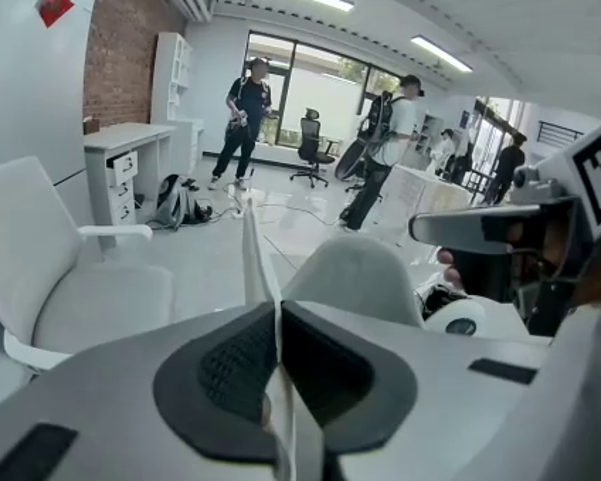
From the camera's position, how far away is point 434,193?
1.96 metres

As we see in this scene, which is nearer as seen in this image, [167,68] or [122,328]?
[122,328]

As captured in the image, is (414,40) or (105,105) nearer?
(105,105)

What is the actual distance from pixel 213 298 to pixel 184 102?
3285mm

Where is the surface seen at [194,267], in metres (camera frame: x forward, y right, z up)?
(1.281, -0.670, -0.189)

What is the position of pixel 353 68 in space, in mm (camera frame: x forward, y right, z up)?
(3353, 1142, 3316)

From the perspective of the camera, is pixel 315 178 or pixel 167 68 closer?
pixel 167 68

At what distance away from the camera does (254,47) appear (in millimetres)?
2746

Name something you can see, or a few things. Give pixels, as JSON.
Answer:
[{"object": "windows", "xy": [304, 90]}, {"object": "cushion", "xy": [253, 258]}]

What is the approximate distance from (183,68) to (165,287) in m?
3.02

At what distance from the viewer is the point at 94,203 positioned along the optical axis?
3.146 feet

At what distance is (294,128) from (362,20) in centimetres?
225.4

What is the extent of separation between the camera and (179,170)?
239.2 centimetres

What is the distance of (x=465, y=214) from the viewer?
5.57 inches

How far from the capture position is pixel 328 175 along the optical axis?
393.1 centimetres

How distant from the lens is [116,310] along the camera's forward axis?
52.9cm

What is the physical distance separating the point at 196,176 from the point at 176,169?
27.9 centimetres

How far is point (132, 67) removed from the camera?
4.221 ft
